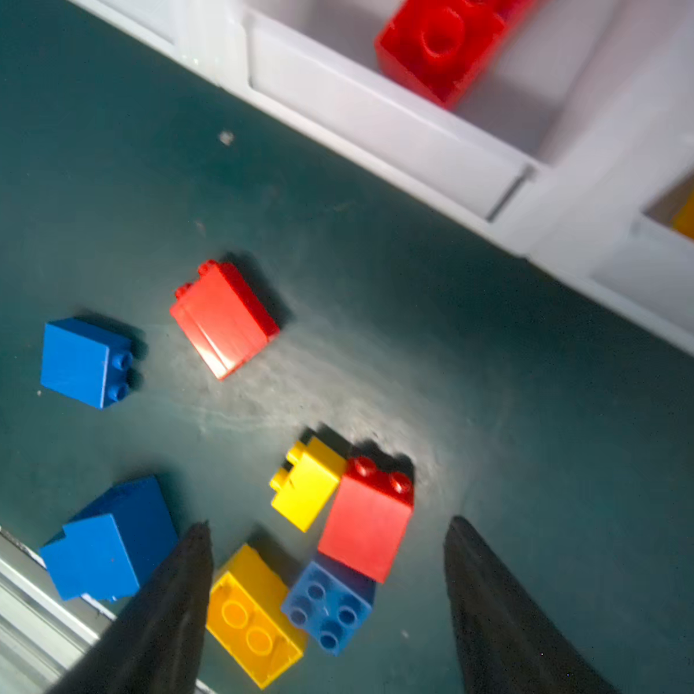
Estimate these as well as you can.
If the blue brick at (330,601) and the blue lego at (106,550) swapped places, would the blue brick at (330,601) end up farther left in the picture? yes
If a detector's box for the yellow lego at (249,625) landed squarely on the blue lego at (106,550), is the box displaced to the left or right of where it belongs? left
